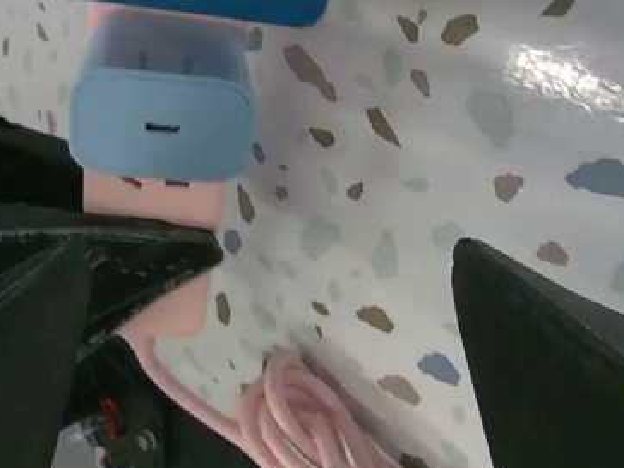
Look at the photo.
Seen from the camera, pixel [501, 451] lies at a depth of 4.9 inches.
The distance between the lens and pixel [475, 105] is 8.3 inches.
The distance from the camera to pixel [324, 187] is 10.8 inches.
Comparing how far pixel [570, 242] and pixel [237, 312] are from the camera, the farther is pixel [237, 312].
